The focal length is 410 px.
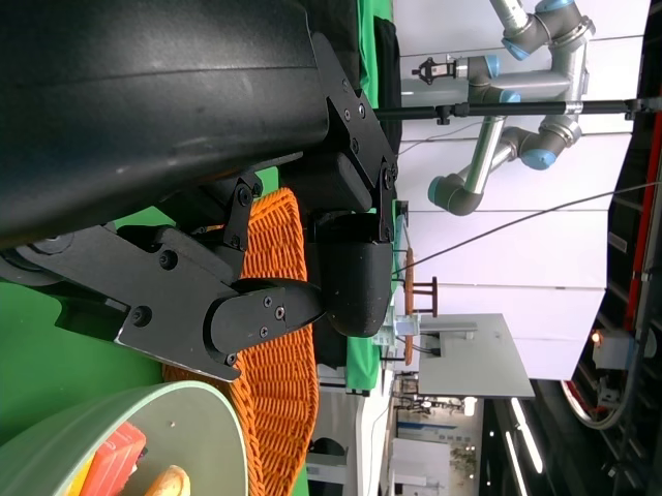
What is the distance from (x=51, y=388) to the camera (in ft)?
0.78

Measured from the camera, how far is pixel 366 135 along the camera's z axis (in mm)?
127

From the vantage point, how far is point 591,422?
4.21 m

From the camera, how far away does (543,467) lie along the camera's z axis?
16.667 feet

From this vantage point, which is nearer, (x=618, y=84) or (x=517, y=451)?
(x=618, y=84)

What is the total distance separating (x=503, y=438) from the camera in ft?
17.25

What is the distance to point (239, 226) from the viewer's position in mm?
130

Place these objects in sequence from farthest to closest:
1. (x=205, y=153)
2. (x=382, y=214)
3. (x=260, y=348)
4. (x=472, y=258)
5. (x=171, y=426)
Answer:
1. (x=472, y=258)
2. (x=260, y=348)
3. (x=171, y=426)
4. (x=382, y=214)
5. (x=205, y=153)

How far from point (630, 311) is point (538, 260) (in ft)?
9.36

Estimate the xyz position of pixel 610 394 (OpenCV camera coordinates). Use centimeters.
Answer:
(275.2, 146.8, 404.5)

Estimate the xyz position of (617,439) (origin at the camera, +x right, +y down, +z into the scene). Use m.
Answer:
(2.761, 1.891, 3.967)

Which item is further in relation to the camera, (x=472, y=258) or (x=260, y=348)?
(x=472, y=258)

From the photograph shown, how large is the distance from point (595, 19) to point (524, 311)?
1.31 metres

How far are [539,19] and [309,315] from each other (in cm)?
160.4

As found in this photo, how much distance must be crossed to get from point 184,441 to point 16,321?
0.424 ft

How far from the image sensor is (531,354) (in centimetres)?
223.5

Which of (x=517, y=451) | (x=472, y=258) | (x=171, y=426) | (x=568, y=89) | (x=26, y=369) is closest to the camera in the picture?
(x=26, y=369)

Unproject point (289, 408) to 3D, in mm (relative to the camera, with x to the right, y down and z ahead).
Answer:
(-58, 189, 479)

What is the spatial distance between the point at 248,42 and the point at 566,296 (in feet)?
7.25

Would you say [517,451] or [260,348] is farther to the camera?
[517,451]

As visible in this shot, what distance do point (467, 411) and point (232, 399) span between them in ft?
18.31

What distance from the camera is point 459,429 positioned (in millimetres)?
5277

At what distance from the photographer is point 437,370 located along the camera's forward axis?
1.37 meters
